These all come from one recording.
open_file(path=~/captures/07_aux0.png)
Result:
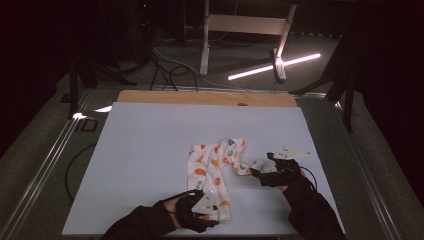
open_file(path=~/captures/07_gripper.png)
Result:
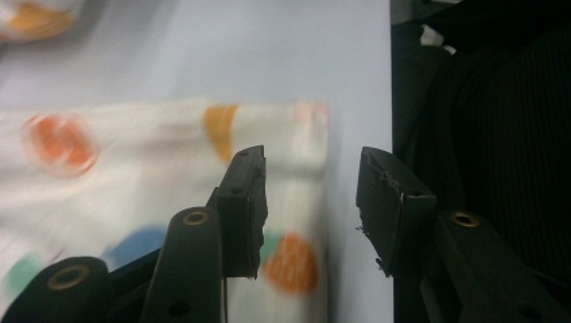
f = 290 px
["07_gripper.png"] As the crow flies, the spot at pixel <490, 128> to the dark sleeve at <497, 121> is 0.5 cm.
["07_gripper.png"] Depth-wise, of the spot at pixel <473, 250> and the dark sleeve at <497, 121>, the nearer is the spot at pixel <473, 250>.
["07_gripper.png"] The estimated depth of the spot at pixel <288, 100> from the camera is 15.8 cm.
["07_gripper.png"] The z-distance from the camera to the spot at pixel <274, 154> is 14.6 cm.
